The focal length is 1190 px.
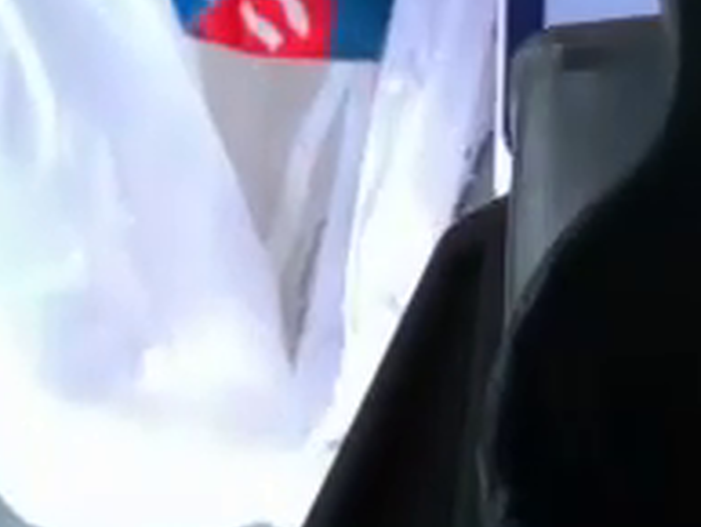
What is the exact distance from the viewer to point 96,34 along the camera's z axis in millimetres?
361

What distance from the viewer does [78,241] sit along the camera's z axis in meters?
0.361

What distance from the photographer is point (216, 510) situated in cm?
33.3

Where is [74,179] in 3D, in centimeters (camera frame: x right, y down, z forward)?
(-7.5, -2.3, 35.9)

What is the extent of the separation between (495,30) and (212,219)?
13.9 cm

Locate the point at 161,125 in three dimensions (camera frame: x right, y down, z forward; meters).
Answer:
(-0.054, -0.041, 0.380)

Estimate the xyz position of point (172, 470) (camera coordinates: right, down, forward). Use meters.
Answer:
(-0.047, 0.058, 0.344)

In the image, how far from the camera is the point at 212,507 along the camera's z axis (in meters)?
0.334

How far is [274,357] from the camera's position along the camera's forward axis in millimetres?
394

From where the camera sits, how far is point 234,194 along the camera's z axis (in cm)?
39.9

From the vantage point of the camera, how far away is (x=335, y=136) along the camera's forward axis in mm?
385

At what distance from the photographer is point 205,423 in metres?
0.362

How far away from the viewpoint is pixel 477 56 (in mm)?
294
